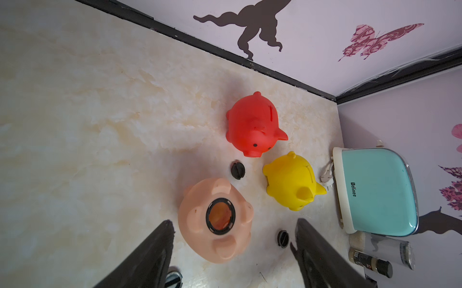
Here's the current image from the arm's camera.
Query: Which direction word would mislead someone about where the peach-pink piggy bank at (215, 213) is relative to the yellow piggy bank at (294, 187), right or left?
1. left
2. right
Result: 2.
Query: Which of the peach-pink piggy bank at (215, 213) or the yellow piggy bank at (294, 187) could the wrist camera touch with a longer straight move?
1. the yellow piggy bank
2. the peach-pink piggy bank
Result: 1.
Query: Suppose the yellow piggy bank at (294, 187) is centered in the frame; which way should the camera turn to center the peach-pink piggy bank at (215, 213) instead, left or right?
1. left
2. right
Result: 1.
